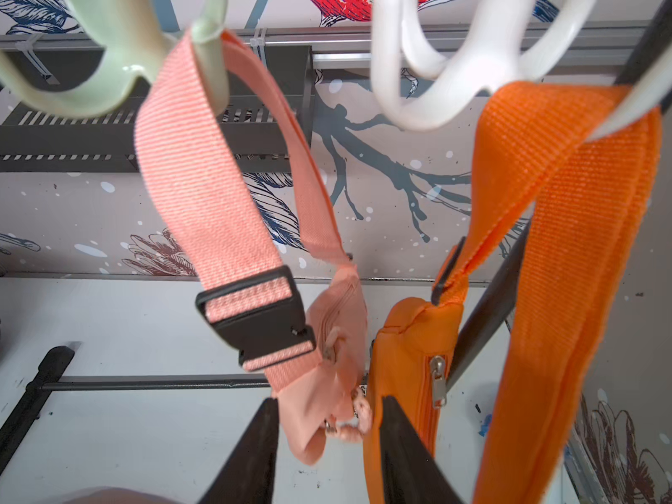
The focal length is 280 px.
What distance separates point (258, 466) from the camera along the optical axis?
2.77 inches

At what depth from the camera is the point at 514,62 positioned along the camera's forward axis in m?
0.08

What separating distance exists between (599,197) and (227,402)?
51.6cm

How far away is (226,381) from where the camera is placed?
0.48m

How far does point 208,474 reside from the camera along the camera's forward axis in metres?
0.40

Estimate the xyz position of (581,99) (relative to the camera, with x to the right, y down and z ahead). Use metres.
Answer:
(0.056, -0.032, 0.066)

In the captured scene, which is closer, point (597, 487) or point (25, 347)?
point (597, 487)

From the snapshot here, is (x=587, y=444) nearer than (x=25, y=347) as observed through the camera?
Yes

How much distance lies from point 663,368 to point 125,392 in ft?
2.44

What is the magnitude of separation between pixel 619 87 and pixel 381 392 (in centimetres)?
14.9

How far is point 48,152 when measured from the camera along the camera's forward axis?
0.29m

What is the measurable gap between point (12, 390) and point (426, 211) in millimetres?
782

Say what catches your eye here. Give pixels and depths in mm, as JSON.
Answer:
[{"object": "white hook", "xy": [430, 95], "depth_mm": 82}]

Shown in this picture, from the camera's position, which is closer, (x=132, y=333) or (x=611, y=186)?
(x=611, y=186)

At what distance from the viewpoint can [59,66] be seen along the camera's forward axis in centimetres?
33.4

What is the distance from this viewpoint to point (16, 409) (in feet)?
1.41

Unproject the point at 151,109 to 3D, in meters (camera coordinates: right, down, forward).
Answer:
(-0.053, -0.038, 0.079)

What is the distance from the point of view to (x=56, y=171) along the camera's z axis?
12.18 inches
